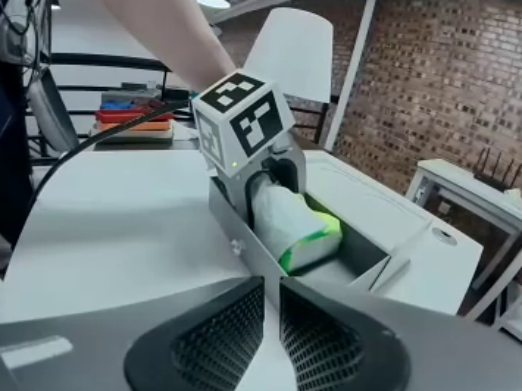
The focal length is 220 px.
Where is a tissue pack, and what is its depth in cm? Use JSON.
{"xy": [294, 225], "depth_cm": 24.0}
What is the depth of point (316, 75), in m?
0.431
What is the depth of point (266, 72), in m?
0.428
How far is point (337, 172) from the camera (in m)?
0.412
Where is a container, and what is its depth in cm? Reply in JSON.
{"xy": [390, 262], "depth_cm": 23.0}
